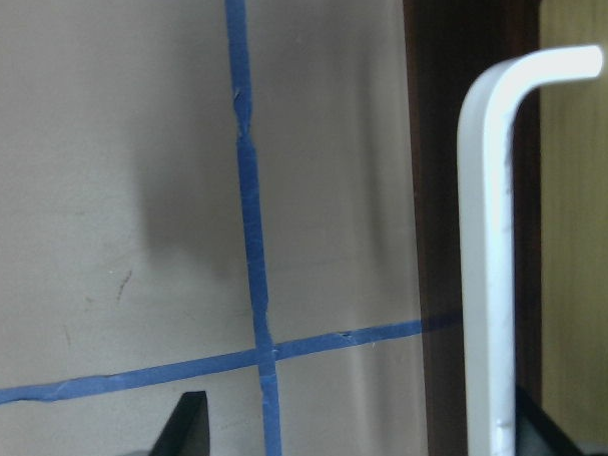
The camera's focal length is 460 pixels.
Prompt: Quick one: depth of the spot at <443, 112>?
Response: Somewhere near 229 millimetres.

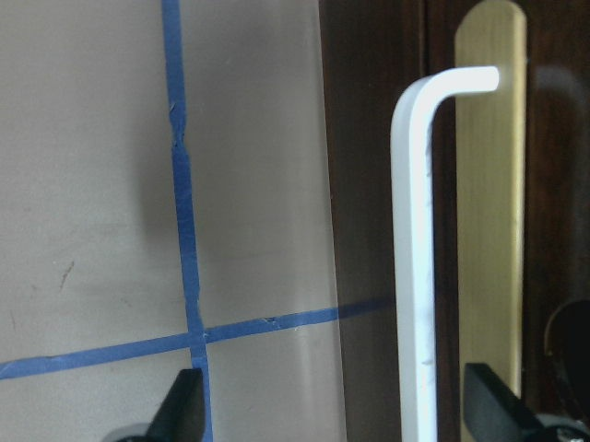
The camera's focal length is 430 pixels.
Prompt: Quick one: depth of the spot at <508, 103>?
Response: Somewhere near 128 millimetres.

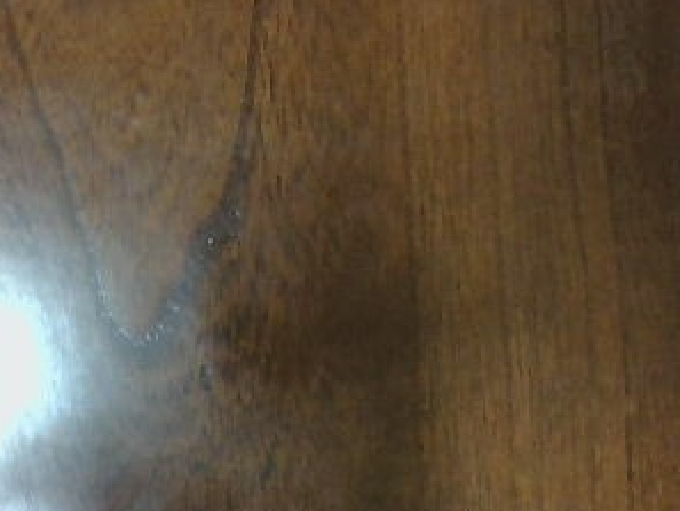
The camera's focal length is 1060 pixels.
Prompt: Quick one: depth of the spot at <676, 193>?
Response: Somewhere near 272 millimetres.

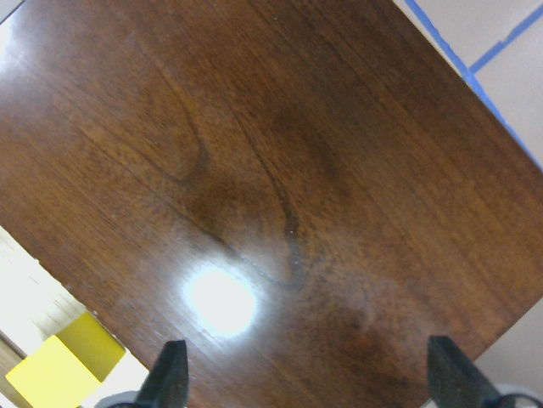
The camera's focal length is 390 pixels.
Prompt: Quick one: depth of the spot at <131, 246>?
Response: Somewhere near 236 millimetres.

